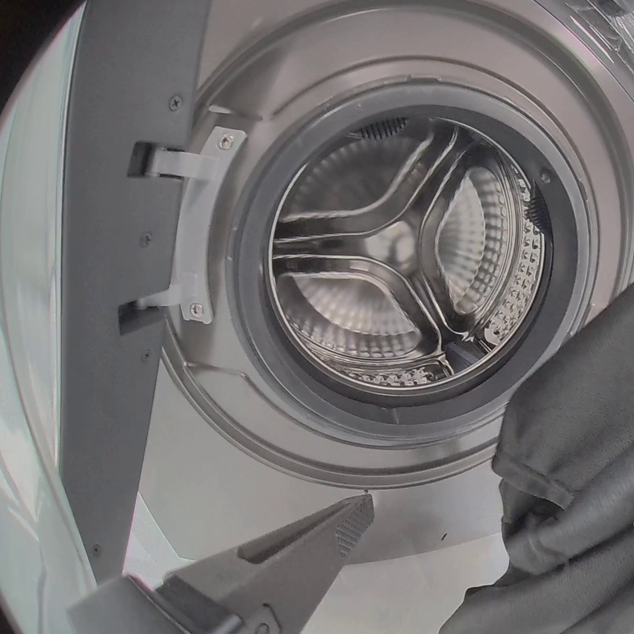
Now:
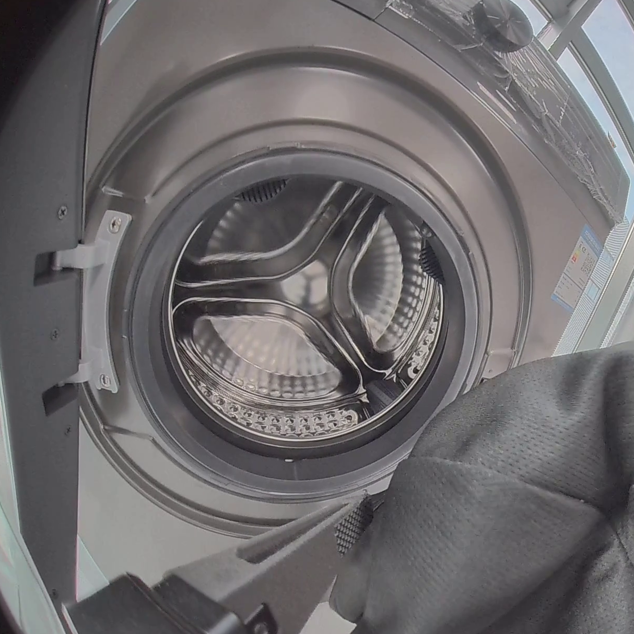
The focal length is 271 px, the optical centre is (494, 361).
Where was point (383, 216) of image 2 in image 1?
[468, 177]
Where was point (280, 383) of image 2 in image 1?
[357, 342]
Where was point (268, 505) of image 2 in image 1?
[365, 451]
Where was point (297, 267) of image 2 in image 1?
[384, 224]
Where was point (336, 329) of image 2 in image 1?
[419, 288]
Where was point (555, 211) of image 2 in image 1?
out of view
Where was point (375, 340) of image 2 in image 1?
[455, 302]
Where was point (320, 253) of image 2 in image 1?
[407, 212]
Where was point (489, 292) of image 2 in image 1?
[597, 242]
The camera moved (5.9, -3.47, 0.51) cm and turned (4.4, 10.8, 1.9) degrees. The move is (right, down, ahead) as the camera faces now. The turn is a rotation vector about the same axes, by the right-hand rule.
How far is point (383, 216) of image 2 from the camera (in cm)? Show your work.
Match in image 1: (468, 177)
Lens distortion: too large to triangulate
Depth by eye ≈ 43.5 cm
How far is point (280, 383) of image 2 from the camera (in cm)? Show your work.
Match in image 1: (357, 342)
Lens distortion: too large to triangulate
Depth by eye ≈ 43.2 cm
